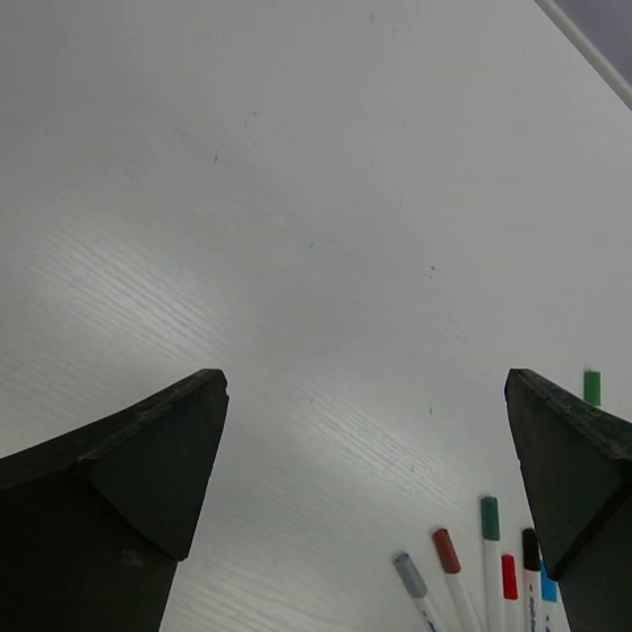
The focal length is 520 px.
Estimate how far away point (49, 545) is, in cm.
7.3
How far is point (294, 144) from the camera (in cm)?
35.2
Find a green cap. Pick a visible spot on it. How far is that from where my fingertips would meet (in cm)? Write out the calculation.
Where the fingertips would meet: pixel (365, 379), depth ~ 14.9 cm
Green cap: pixel (489, 503), depth ~ 39.1 cm
Ahead = object depth - fingertip depth = 39.1 - 14.9 = 24.2 cm
Right of the fingertips ~ 8.5 cm
Down from the fingertips ~ 12.1 cm
Total distance = sqrt(ahead**2 + right**2 + down**2) = sqrt(24.2**2 + 8.5**2 + 12.1**2) = 28.4 cm
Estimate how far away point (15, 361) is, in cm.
27.7
